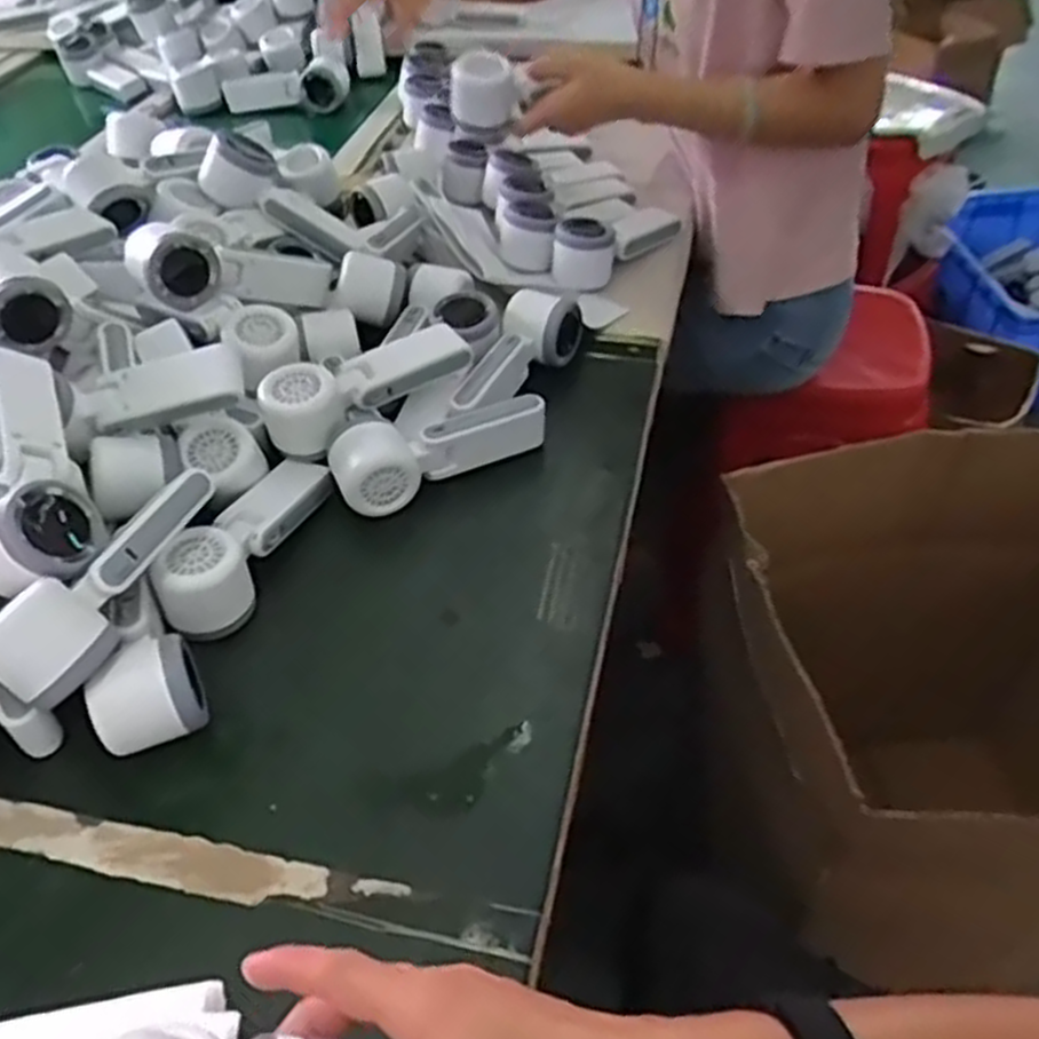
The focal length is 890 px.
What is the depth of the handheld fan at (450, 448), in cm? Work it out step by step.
Edges: (339, 490), (541, 397)
Physical size ≈ 17.0 cm
Apparent size = √((541 - 339)² + (490 - 397)²) = 222 px
Depth = focal length · physical size / apparent size = 890 · 17.0 / 222 = 68.2 cm
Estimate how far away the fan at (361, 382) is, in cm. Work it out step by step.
Edges: (268, 436), (448, 325)
Physical size ≈ 16.2 cm
Apparent size = √((448 - 268)² + (436 - 325)²) = 211 px
Depth = focal length · physical size / apparent size = 890 · 16.2 / 211 = 68.3 cm
